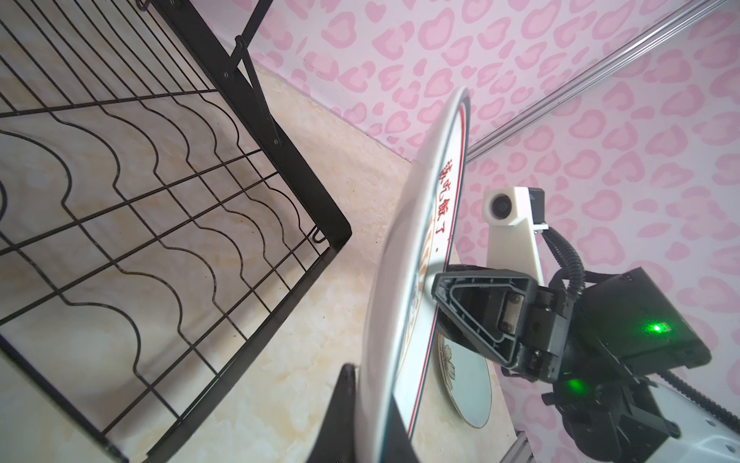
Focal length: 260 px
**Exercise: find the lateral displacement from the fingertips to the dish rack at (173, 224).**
That's 6.9 in to the left.

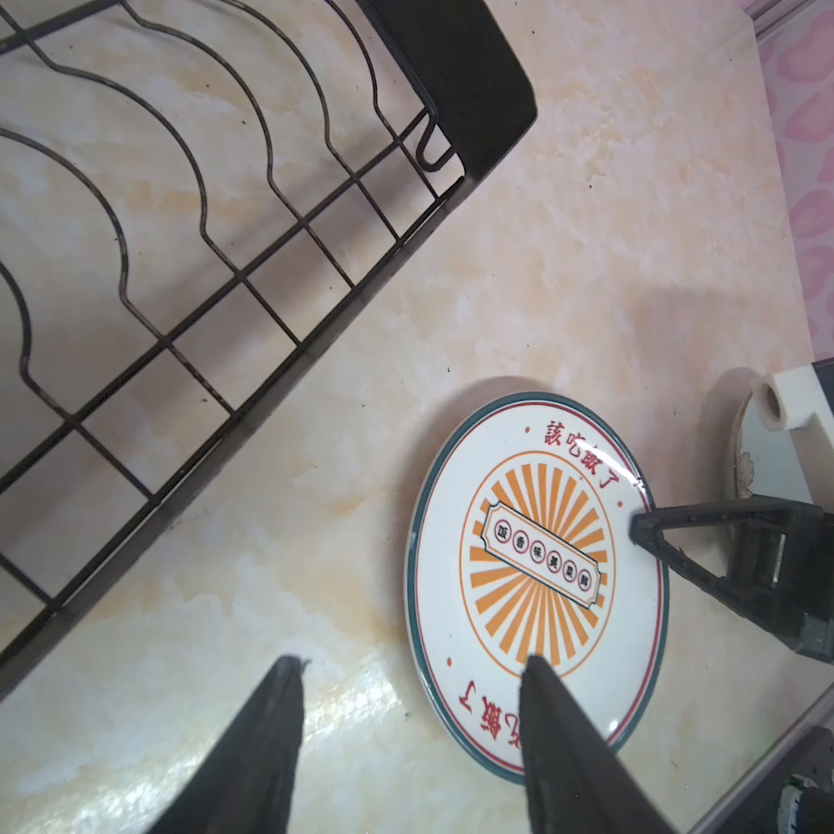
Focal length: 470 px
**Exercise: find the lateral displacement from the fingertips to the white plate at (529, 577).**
That's 2.7 in to the right.

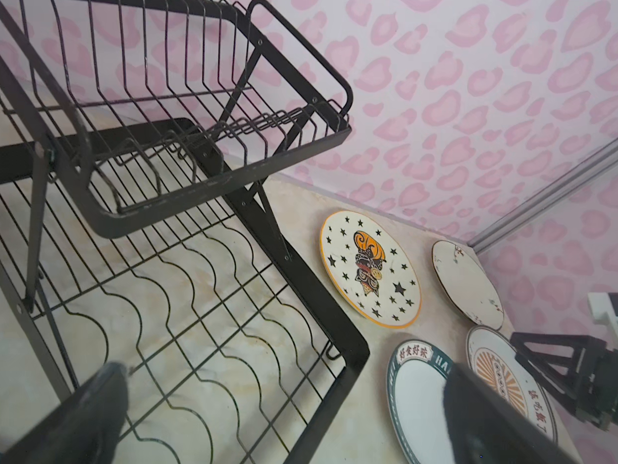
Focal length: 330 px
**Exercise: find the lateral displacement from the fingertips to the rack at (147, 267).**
That's 5.9 in to the left.

